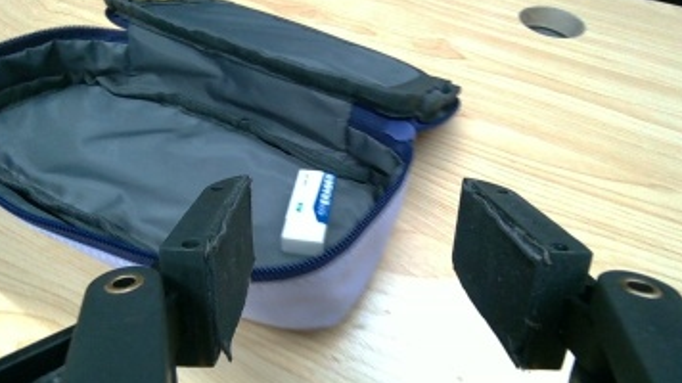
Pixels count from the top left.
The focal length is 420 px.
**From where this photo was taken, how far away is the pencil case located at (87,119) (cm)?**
23.0 cm

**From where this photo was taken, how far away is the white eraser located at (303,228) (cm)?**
17.5 cm

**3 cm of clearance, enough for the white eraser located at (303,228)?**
Yep

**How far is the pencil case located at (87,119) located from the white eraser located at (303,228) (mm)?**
146 mm

